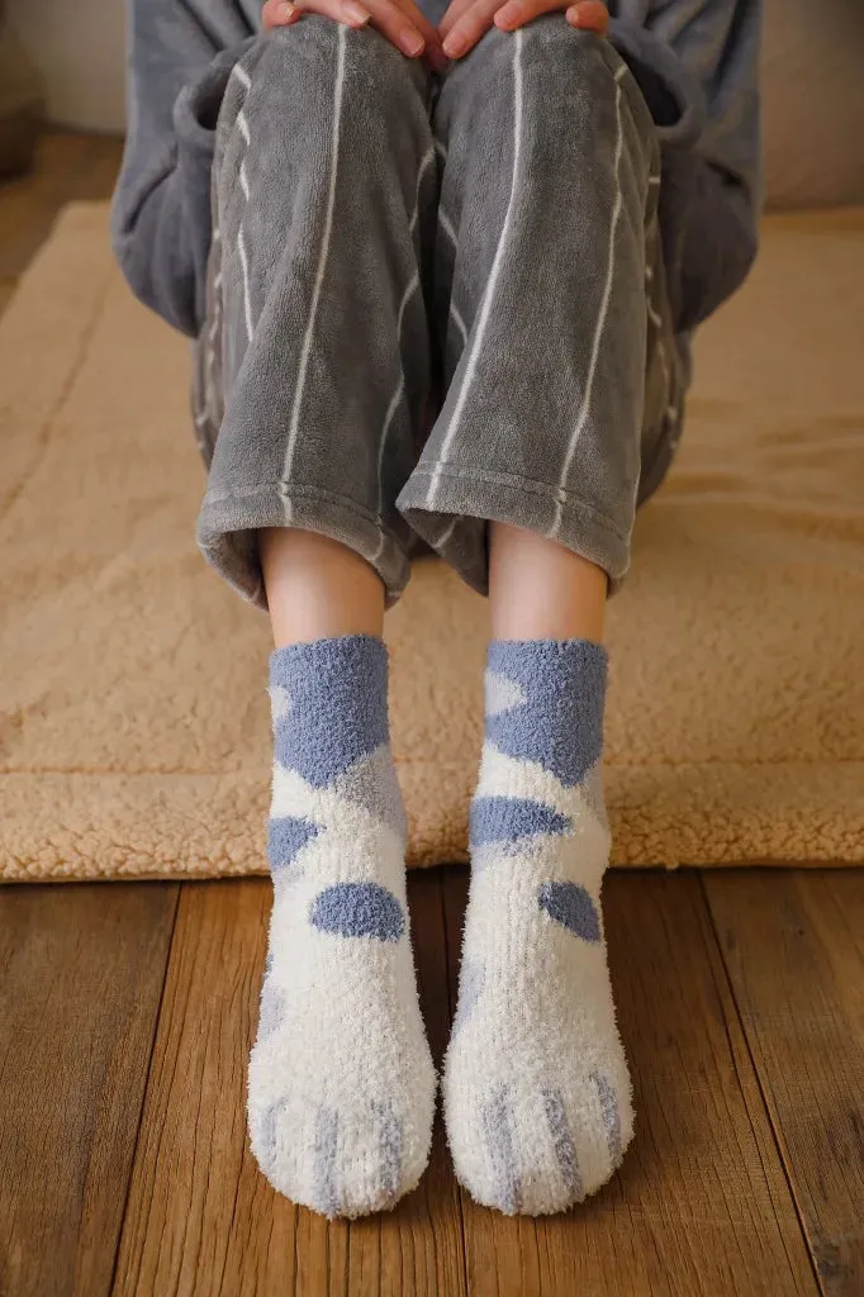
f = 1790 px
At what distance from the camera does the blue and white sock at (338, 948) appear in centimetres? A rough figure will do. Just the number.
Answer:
94
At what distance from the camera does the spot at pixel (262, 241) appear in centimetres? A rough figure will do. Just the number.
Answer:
101
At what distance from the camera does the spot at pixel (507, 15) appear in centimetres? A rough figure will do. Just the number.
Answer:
104
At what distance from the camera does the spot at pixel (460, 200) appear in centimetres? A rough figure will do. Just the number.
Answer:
106
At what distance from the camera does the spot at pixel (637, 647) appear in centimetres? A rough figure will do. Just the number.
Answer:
129
